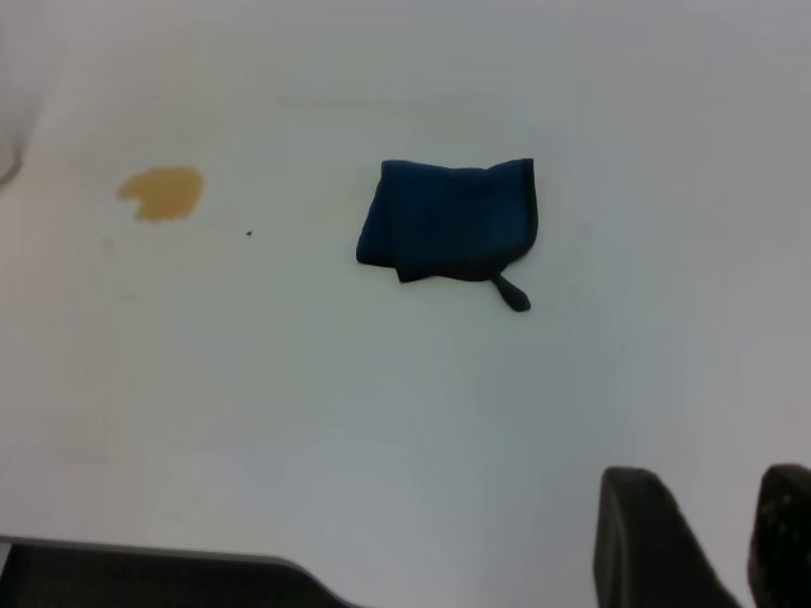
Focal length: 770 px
Operator: With the rag as the reference, is the stain to its left or right in the image?
Robot: left
Operator: The gripper's maximum opening is 9 cm. Is the stain too wide to go between the fingers?
Robot: no
